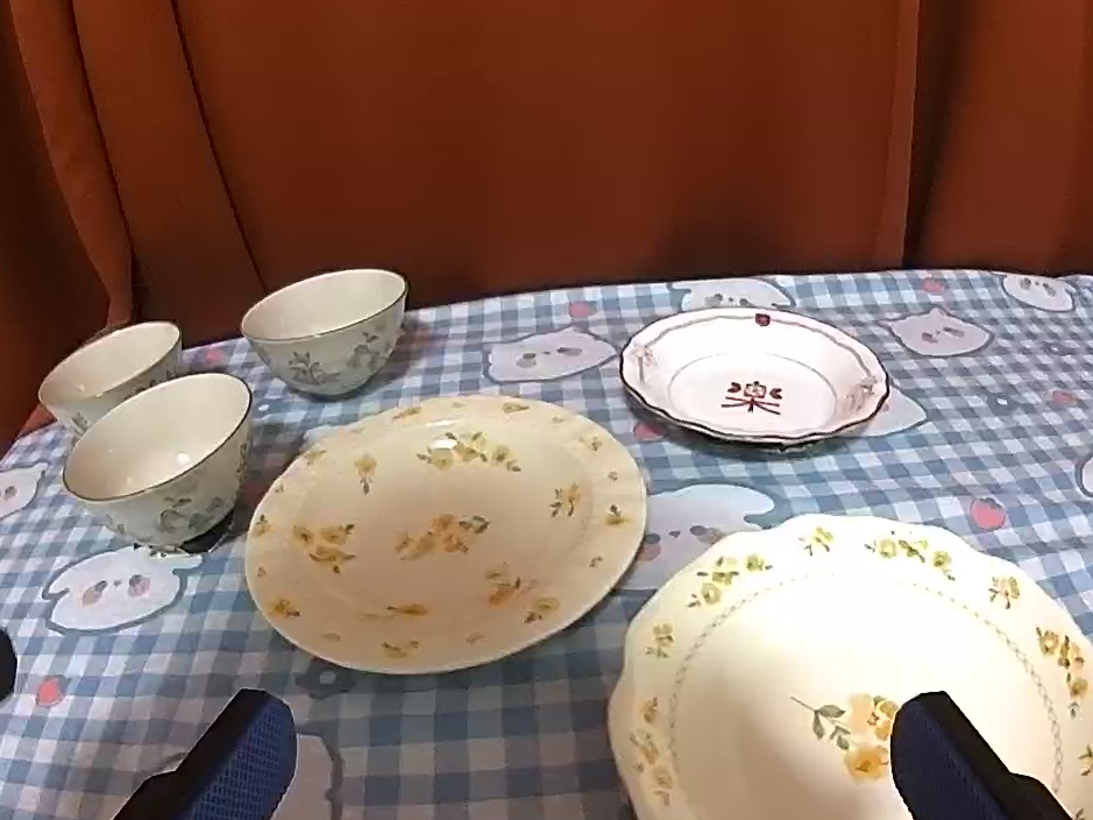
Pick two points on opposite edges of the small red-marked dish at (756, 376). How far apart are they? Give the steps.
True size ≈ 17.9 cm
Opposite edges: (621, 361), (890, 391)
Apparent size = sqrt((890 - 621)^2 + (391 - 361)^2) = 271 px
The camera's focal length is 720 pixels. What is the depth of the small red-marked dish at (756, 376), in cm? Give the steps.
Distance = focal length * true size / apparent size = 720 * 17.9 / 271 = 47.6 cm
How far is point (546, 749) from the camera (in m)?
0.286
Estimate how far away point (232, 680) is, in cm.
31.5
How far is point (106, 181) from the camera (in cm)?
46.4
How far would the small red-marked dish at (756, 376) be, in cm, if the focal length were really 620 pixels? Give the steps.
Distance = focal length * true size / apparent size = 620 * 17.9 / 271 = 41.0 cm
